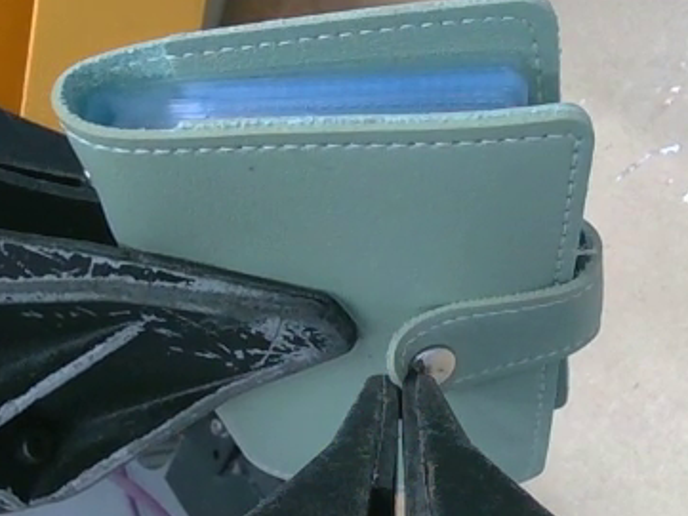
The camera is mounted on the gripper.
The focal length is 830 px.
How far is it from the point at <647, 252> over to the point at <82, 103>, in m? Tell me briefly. Looks like 0.27 m.
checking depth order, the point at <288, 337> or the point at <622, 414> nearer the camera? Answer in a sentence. That's the point at <288, 337>.
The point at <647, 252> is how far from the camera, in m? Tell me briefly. Depth: 0.34 m.
